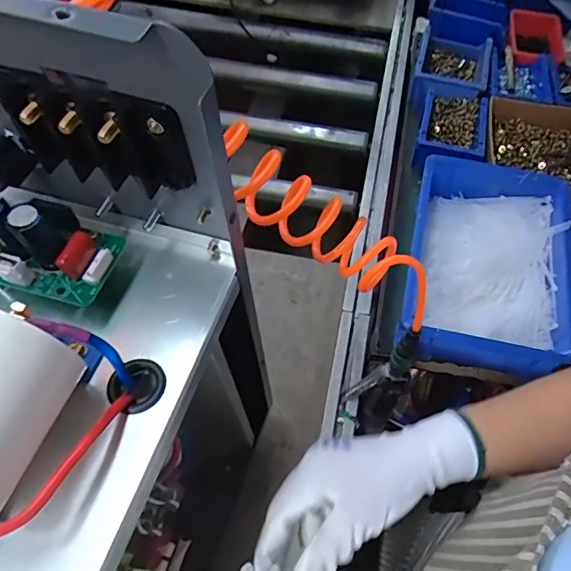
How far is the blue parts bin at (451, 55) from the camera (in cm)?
82.1
